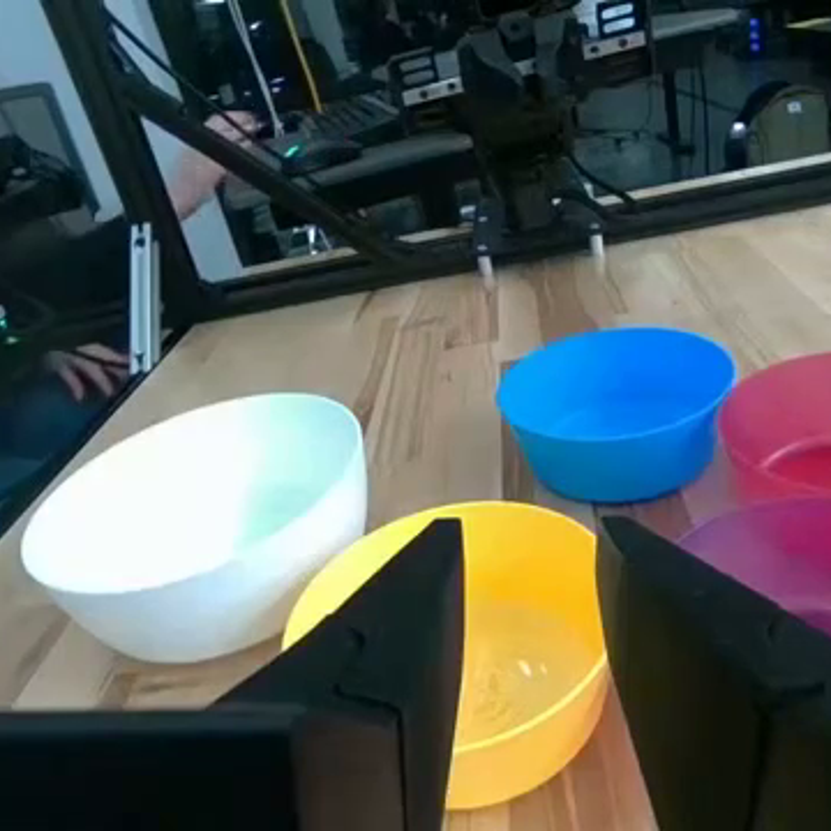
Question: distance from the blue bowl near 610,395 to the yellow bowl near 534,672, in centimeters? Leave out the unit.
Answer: 20.1

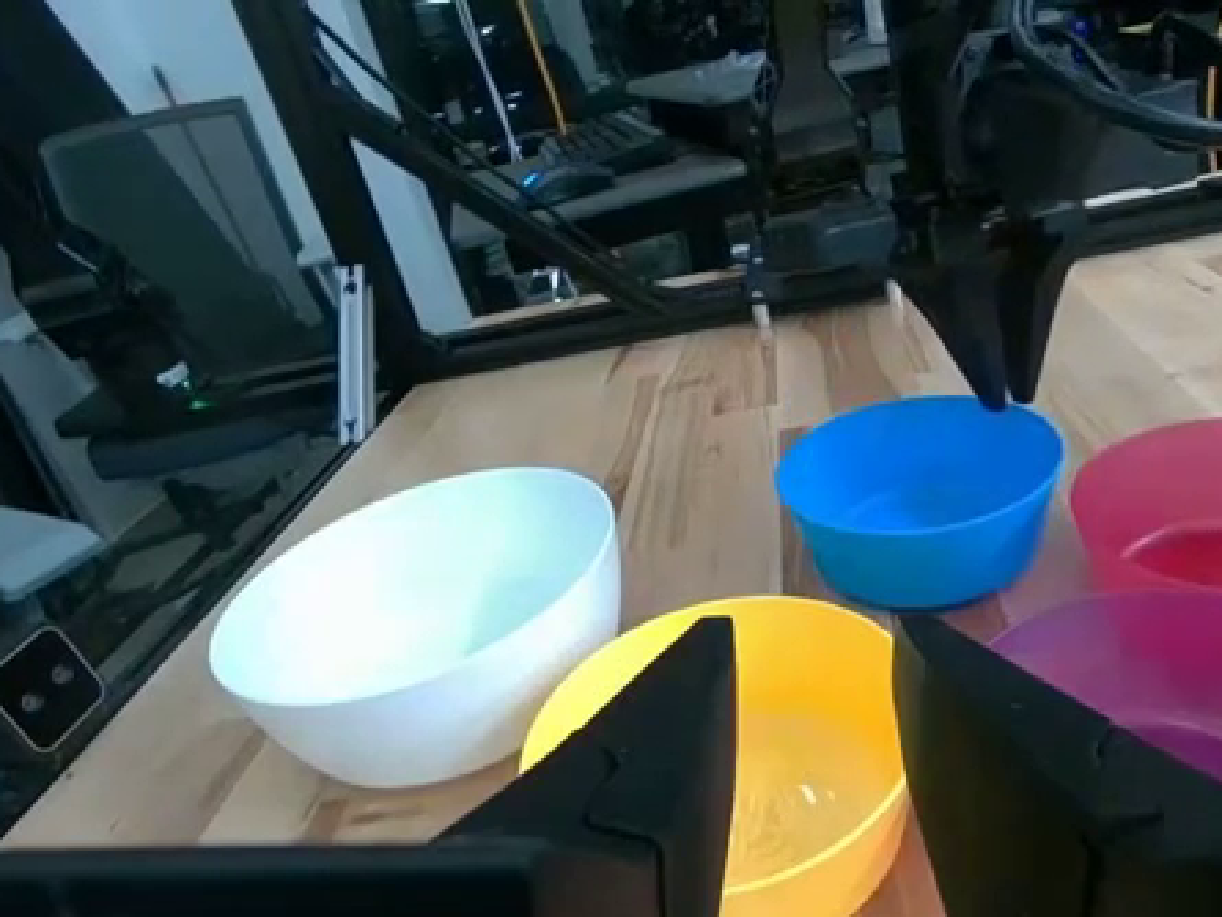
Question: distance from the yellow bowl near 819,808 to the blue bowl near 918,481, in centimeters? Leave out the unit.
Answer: 20.1

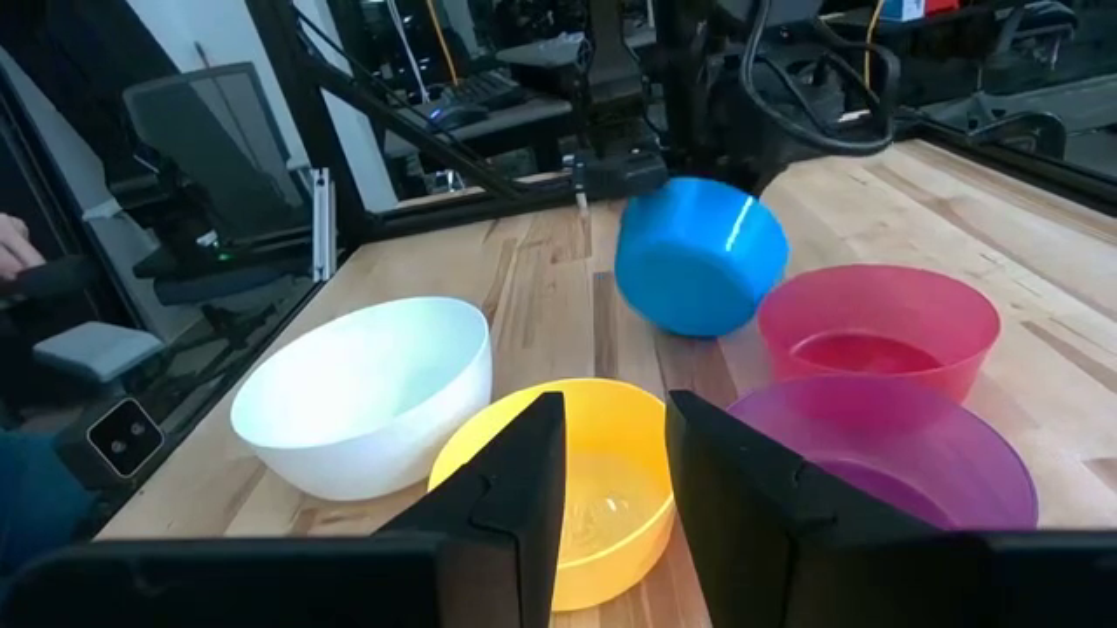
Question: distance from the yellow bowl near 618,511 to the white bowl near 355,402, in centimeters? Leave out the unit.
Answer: 21.5

